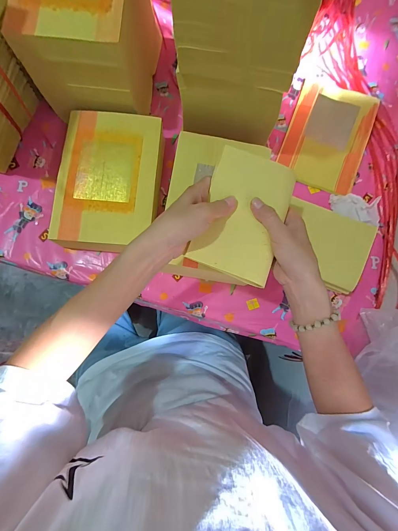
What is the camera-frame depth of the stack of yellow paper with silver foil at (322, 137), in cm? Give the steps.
Edges: (345, 89), (311, 187)
Actual size across the line of sight ≈ 21.1 cm
Apparent size = √((345 - 311)² + (187 - 89)²) = 104 px
Focal length ≈ 250 px
Depth = focal length × actual size / apparent size = 250 × 21.1 / 104 = 50.7 cm
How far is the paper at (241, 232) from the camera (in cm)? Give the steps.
Edges: (264, 157), (223, 274)
Actual size across the line of sight ≈ 15.7 cm
Apparent size = √((264 - 223)² + (274 - 157)²) = 124 px
Depth = focal length × actual size / apparent size = 250 × 15.7 / 124 = 31.7 cm
